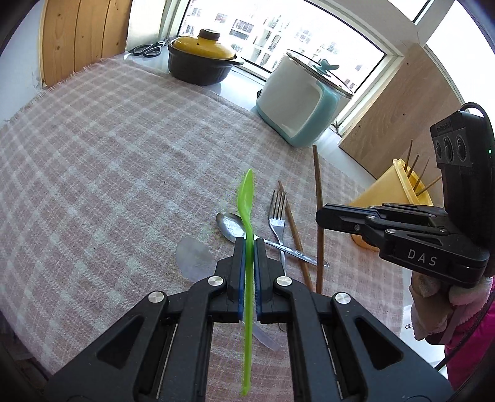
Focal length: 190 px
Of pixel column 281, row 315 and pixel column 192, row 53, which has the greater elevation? pixel column 281, row 315
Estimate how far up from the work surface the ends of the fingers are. 78 millimetres
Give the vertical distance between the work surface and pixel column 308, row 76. 134 millimetres
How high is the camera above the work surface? 196 millimetres
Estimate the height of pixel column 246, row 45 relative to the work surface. 76 millimetres
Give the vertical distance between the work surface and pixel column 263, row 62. 46 millimetres
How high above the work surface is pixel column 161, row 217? 0 millimetres
